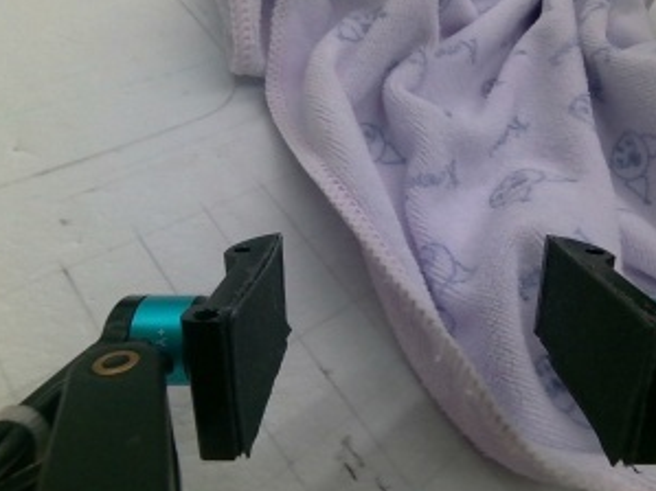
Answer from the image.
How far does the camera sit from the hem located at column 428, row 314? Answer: 0.096 metres
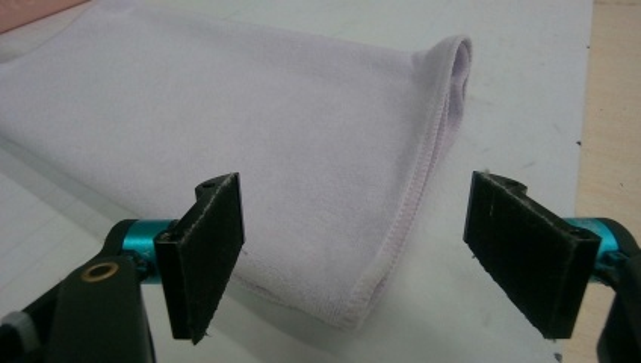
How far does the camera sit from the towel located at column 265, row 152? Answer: 0.191 metres
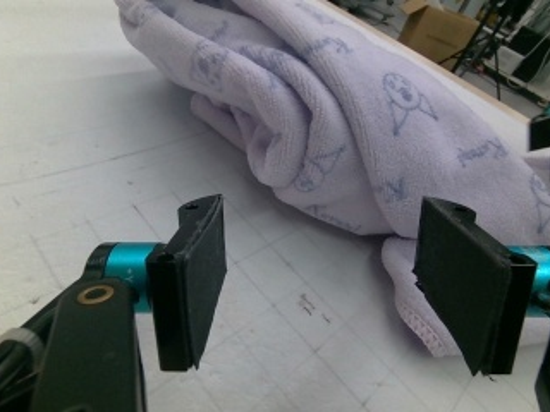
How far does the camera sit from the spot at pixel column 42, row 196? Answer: 0.154 metres
